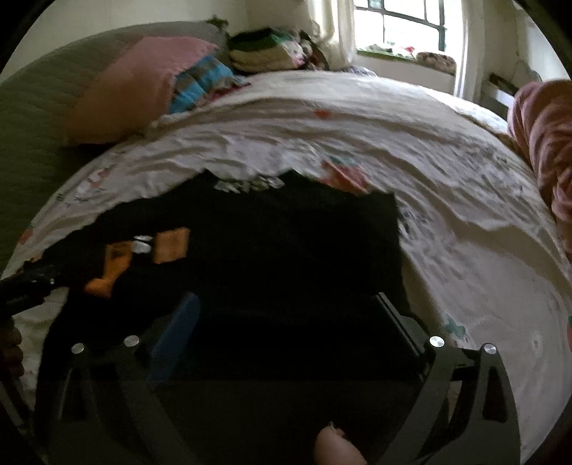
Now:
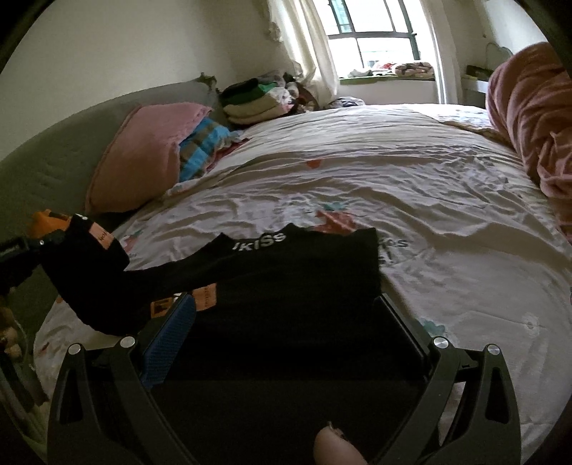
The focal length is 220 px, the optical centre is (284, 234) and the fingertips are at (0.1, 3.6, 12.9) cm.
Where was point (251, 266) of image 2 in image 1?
[237, 214]
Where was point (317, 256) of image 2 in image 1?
[322, 213]
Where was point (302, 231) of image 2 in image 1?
[304, 180]
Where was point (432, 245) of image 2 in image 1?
[451, 230]
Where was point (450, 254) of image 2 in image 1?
[470, 246]
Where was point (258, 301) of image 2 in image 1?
[241, 260]
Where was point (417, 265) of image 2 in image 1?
[437, 248]
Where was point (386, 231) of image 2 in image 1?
[403, 201]
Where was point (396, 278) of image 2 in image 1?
[415, 257]
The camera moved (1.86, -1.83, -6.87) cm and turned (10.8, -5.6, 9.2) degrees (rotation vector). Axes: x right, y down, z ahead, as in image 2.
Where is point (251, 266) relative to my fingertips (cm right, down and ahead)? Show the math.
In image 1: (237, 214)
Lens distortion: small
Corrected for the turn = (237, 214) rotated by (-10.8, 5.6, -9.2) degrees = (260, 261)
Parallax in x = 260 - 251 = 9 px, too small to triangulate
Estimated depth ~ 32.9 cm
Right of the camera = (x - centre x) * depth / focal length = (251 - 284) * 32.9 / 220 = -4.9 cm
Down from the camera = (y - centre y) * depth / focal length = (266 - 234) * 32.9 / 220 = 4.8 cm
From the fingertips = (right, down, depth) - fingertips = (-4.9, 4.8, 32.9) - (0.1, 3.6, 12.9) = (-5.0, 1.2, 20.0) cm
If I closed now, would that point be between the fingertips? no
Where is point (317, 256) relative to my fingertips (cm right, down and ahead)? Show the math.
In image 1: (322, 213)
Lens distortion: small
Corrected for the turn = (322, 213) rotated by (-10.8, 5.6, -9.2) degrees = (344, 247)
Parallax in x = 344 - 317 = 27 px
Pixels from centre = 344 - 284 = 60 px
Depth = (focal length * move right - pixels from centre * move ahead) / parallax = (220 * 1.86 - 60 * (-6.87)) / 27 = (409.2 - (-412.2)) / 27 = 821.4 / 27 = 30.4 cm
Right of the camera = (x - centre x) * depth / focal length = (317 - 284) * 30.4 / 220 = 4.6 cm
Down from the camera = (y - centre y) * depth / focal length = (256 - 234) * 30.4 / 220 = 3.0 cm
From the fingertips = (right, down, depth) - fingertips = (4.6, 3.0, 30.4) - (0.1, 3.6, 12.9) = (4.5, -0.6, 17.5) cm
If I closed now, would that point be between the fingertips? no
